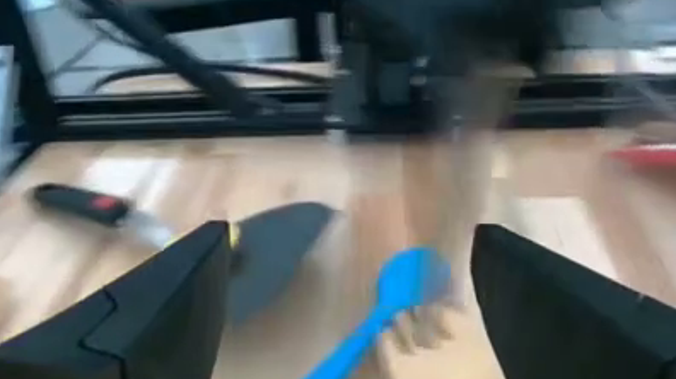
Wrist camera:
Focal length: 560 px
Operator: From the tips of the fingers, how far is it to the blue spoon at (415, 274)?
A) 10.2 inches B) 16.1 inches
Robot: A)
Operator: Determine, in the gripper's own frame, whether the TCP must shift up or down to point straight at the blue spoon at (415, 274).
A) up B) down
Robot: B)
